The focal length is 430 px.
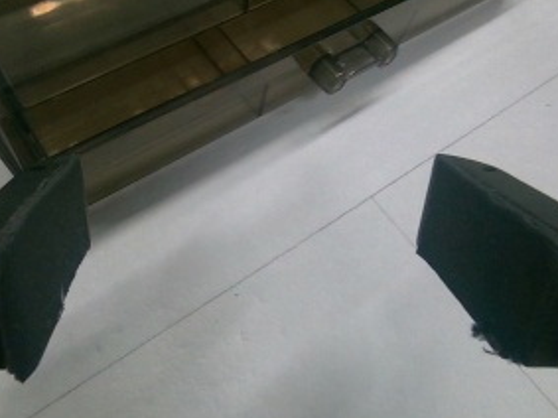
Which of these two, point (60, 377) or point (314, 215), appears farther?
point (314, 215)

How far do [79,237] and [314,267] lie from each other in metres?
0.08

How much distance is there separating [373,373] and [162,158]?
9.5 cm

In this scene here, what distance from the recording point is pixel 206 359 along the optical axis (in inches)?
4.74

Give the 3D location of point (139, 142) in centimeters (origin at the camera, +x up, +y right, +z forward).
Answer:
(2.0, -4.3, 12.7)

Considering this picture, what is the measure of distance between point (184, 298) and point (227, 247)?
2.2 centimetres

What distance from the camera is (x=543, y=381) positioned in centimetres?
13.8

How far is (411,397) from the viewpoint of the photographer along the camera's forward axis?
0.420 ft

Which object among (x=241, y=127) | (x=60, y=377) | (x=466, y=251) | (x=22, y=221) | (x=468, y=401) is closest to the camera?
(x=22, y=221)

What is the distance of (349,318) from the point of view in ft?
0.44

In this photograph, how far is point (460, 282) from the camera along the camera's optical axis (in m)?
0.09

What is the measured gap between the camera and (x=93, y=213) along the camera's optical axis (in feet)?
0.43

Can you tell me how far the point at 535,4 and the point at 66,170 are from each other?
0.23 m

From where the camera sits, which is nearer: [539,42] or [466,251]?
[466,251]

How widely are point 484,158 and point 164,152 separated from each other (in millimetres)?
120

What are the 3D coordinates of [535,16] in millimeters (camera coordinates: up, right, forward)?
(89, 118, 215)

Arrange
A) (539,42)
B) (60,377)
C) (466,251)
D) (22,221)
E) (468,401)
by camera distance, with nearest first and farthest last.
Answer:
(22,221)
(466,251)
(60,377)
(468,401)
(539,42)

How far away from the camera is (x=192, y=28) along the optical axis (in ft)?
0.39

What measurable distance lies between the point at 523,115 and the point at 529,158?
0.02 m

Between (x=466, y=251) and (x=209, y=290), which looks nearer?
(x=466, y=251)

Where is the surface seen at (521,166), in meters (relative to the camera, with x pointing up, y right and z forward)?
(0.016, 0.091, 0.174)

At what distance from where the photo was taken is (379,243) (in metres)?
0.15

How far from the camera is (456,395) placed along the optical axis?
0.430ft
